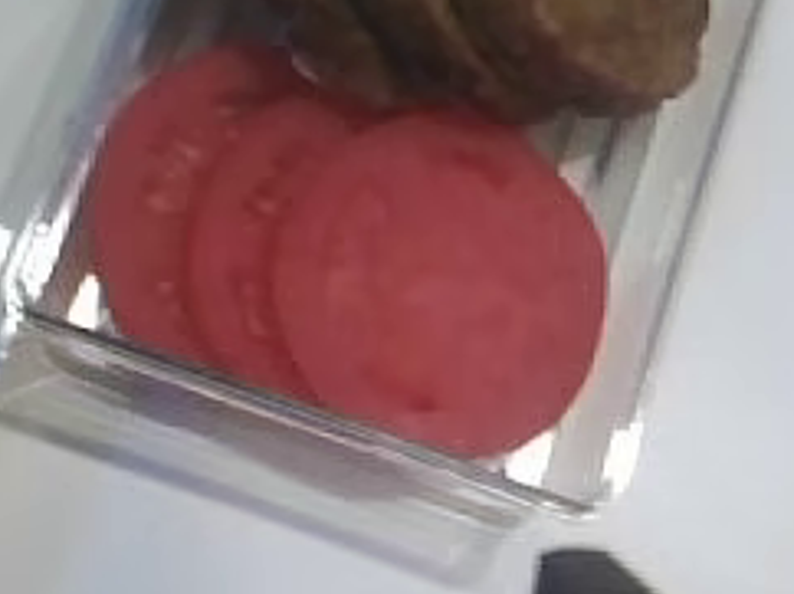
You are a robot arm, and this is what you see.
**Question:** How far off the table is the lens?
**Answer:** 0.365 metres.

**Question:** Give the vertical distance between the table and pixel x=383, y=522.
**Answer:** 0.000 metres.

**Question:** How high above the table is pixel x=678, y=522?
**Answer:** 0.000 metres.

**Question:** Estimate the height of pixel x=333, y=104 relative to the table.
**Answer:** 0.027 metres.

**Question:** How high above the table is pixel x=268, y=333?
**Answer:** 0.028 metres.

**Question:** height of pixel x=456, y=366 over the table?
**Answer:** 0.021 metres.

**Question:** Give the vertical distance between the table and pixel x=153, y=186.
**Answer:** 0.030 metres.

